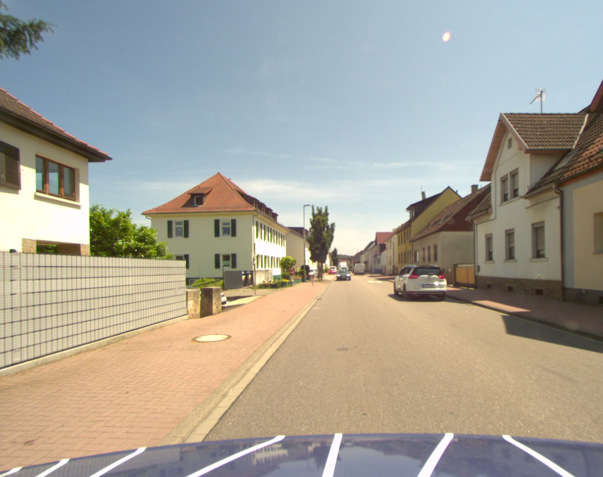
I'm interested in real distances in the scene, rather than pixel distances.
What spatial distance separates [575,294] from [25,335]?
585 inches

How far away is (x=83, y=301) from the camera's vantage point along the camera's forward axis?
21.2 feet

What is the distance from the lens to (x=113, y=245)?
659 inches

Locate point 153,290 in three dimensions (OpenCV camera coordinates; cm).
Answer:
(-363, 136, 867)

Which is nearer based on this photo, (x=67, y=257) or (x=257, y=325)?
(x=257, y=325)

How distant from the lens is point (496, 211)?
17.0 metres

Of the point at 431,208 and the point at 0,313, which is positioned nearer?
the point at 0,313

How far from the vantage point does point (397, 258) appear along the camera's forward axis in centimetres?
5526

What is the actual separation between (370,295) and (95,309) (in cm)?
1377

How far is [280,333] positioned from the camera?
8187mm

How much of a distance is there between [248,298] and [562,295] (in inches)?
587

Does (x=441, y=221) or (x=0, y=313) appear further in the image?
(x=441, y=221)

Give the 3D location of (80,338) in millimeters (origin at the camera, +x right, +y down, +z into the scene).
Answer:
(-3927, 1845, 6303)

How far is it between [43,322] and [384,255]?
6911 centimetres

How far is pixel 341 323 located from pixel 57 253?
35.9 ft

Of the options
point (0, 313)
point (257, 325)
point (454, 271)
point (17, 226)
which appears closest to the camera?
point (0, 313)

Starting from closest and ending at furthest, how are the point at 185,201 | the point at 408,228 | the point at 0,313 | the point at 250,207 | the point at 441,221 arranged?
the point at 0,313 < the point at 441,221 < the point at 250,207 < the point at 185,201 < the point at 408,228

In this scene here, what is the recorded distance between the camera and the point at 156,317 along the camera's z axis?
28.5 ft

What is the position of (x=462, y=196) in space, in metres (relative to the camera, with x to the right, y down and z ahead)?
(19.54, -5.03, 38.09)

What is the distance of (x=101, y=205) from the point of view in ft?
59.8

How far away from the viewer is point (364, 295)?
18019mm

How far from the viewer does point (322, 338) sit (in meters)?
7.55

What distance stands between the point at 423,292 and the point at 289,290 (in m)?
12.6
